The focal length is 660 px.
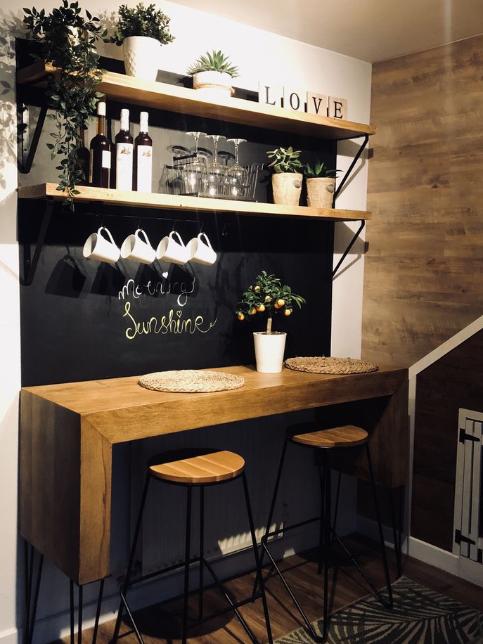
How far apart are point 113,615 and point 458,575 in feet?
5.17

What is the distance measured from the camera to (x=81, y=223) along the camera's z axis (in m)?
2.44

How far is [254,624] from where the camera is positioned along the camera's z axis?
8.57ft

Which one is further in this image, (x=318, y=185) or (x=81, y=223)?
(x=318, y=185)

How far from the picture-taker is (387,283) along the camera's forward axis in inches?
132

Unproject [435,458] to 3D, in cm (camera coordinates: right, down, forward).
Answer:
(93, 65, 313)

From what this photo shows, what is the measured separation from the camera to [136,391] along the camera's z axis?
231cm

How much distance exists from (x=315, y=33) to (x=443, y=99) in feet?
2.21

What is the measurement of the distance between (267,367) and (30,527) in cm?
112

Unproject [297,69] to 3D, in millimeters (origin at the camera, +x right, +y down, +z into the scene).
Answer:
(263, -1176, 3058)

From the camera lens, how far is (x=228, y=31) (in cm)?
279

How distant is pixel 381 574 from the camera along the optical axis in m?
3.05

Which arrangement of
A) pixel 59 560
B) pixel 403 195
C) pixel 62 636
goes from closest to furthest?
pixel 59 560
pixel 62 636
pixel 403 195

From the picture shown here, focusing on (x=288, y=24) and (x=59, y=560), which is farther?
(x=288, y=24)

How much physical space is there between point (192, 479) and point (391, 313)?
1587 millimetres

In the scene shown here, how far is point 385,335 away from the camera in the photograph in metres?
3.37

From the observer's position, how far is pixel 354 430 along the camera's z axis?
2.86 m

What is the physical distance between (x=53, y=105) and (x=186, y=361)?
3.78 feet

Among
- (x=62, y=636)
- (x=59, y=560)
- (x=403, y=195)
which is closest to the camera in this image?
(x=59, y=560)

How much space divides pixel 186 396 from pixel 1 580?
37.2 inches

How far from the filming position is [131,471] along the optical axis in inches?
101

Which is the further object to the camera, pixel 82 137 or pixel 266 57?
pixel 266 57

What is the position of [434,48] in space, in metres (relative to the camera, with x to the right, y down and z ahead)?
(0.91, -1.28, 3.08)
